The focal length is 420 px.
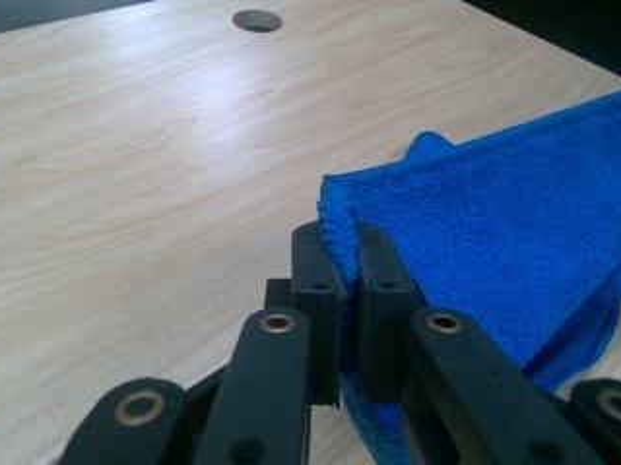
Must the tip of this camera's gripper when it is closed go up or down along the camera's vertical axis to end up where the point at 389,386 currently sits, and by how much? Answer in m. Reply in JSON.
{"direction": "down", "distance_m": 0.021}

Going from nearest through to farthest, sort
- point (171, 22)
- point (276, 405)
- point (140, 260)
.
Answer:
point (276, 405), point (140, 260), point (171, 22)

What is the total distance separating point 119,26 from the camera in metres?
0.375

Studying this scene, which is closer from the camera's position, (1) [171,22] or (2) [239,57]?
(2) [239,57]

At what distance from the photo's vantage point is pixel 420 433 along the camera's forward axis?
67 millimetres

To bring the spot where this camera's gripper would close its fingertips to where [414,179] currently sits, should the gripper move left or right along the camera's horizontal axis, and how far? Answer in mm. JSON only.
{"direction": "right", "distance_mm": 26}

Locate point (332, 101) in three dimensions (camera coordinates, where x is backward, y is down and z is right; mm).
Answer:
(-341, -106, 18)

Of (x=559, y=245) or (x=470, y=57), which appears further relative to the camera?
(x=470, y=57)

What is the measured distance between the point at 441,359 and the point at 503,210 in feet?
0.330

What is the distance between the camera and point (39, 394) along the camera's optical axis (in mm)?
174

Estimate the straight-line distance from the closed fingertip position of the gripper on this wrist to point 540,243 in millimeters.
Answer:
87

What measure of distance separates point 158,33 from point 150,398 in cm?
39.4

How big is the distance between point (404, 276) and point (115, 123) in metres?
0.274

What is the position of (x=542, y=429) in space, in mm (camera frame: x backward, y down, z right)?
(-48, 22, 26)

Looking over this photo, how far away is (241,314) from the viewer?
0.211 metres

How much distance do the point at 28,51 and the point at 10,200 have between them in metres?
0.171

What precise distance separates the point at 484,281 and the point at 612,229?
2.73 inches

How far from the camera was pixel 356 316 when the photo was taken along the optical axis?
0.087m

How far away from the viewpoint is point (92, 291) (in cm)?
20.7

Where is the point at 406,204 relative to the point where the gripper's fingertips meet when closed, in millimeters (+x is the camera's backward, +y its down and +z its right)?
(-13, -16, 24)

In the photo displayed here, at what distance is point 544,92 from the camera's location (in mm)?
393

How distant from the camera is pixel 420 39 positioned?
429mm

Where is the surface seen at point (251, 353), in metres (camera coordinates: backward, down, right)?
(-0.063, 0.018, -0.009)

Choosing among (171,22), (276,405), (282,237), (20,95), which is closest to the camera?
(276,405)

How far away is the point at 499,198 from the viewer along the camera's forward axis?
0.145 m

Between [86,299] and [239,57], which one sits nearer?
[86,299]
